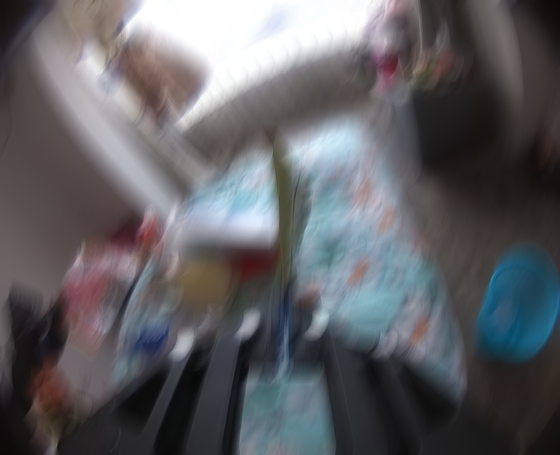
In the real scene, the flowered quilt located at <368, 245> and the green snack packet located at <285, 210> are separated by 16.7 cm, point to point.
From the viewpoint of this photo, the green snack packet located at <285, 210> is 10.4 cm away.
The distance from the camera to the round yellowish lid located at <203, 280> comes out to 25.7 cm.
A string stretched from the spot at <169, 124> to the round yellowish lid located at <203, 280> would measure 174.0 cm.
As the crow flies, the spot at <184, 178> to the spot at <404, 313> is 146.8 cm.
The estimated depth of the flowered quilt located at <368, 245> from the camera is 23.8 cm.
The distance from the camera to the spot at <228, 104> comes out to 188.8 cm.
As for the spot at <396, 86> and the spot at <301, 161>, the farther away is the spot at <396, 86>.
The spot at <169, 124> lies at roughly 142.7 cm from the camera.
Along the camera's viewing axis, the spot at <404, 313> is 17.2 cm out.
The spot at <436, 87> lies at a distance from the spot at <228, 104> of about 194.1 cm.
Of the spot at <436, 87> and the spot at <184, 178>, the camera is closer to the spot at <436, 87>.
